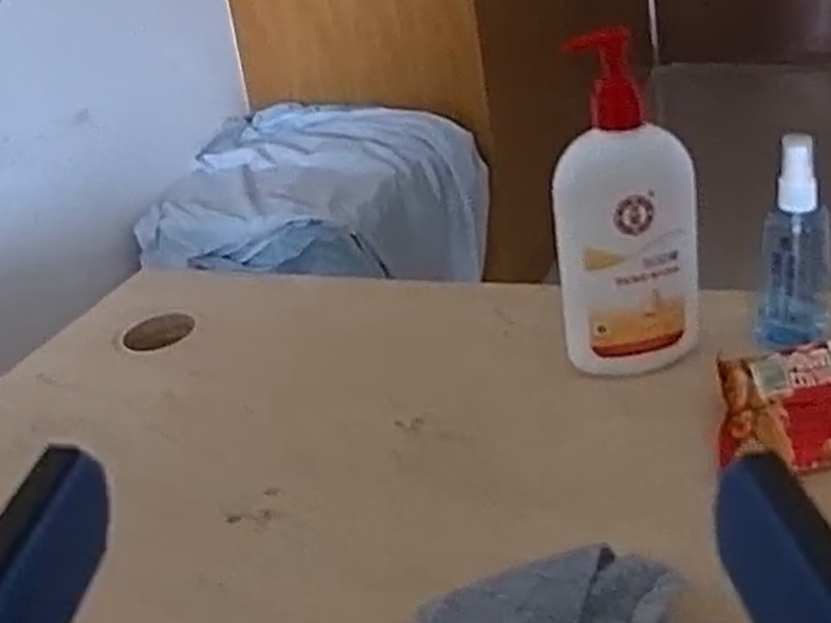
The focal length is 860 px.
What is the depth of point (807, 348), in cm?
42.2
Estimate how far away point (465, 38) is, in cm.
171.8
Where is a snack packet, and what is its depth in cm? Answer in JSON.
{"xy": [823, 405], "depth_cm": 38.8}
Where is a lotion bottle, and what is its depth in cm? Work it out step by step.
Position in the image: (620, 178)
Opposite edges: (553, 203), (695, 198)
Size in pixels = √((695 - 553)² + (203 - 198)²) = 142 px
Real size ≈ 7.9 cm
Depth = focal length × real size / size in pixels = 860 × 7.9 / 142 = 47.8 cm
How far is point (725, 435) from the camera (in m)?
0.404
